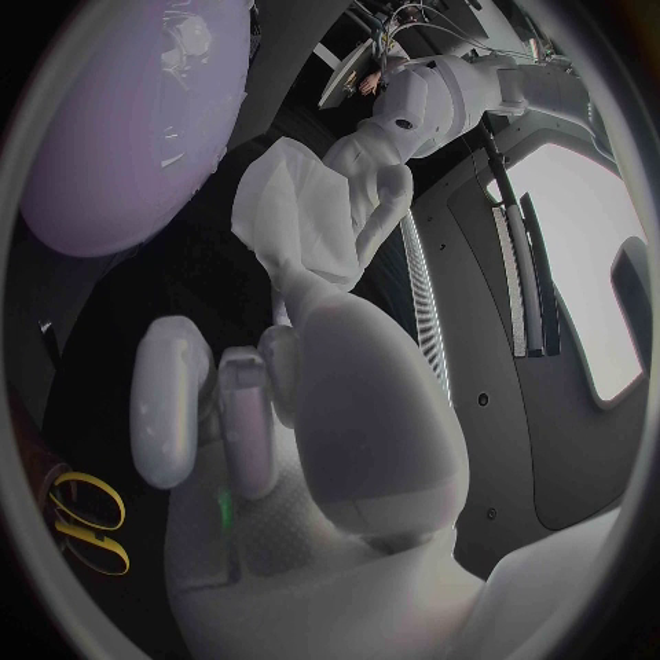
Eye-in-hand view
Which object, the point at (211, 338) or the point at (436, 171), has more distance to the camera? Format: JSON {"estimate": "point at (436, 171)"}
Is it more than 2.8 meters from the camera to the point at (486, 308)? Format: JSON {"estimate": false}
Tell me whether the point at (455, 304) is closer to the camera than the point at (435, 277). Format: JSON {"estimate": true}
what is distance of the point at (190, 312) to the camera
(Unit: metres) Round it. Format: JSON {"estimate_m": 0.4}
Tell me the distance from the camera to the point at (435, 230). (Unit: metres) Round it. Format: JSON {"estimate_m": 1.8}
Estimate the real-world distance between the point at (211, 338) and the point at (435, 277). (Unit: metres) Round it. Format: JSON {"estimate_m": 1.9}
